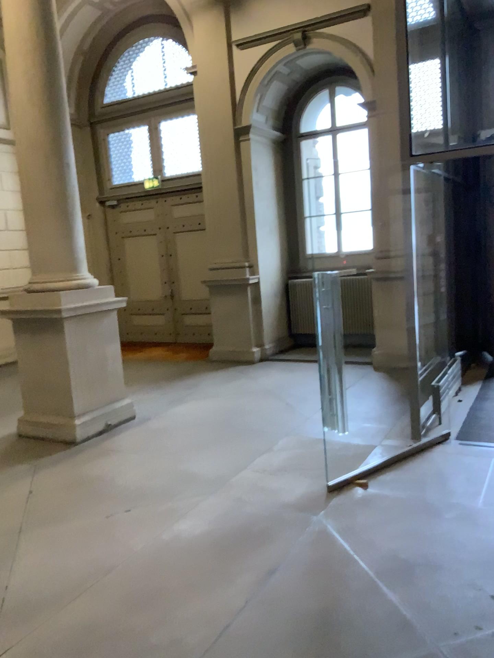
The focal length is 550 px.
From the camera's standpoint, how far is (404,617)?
2.51 m

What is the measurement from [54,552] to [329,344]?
2.16 metres

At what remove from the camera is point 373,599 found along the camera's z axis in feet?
8.73

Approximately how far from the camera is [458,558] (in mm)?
2951

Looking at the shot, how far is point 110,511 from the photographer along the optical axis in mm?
3783

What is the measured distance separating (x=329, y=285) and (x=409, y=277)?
43.7 inches

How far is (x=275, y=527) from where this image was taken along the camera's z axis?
11.3 feet

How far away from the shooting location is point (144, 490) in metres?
4.08

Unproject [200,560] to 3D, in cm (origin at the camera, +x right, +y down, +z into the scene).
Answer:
(-27, 132, 311)

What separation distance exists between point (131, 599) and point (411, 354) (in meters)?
2.94

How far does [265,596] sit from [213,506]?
1062 millimetres

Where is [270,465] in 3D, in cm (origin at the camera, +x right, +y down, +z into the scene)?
(18, 110, 438)

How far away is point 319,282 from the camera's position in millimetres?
3771

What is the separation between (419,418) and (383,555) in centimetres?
183

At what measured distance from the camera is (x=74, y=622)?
8.71 ft

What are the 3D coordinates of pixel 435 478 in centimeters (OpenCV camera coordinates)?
(133, 108, 394)

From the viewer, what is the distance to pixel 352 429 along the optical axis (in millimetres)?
4922
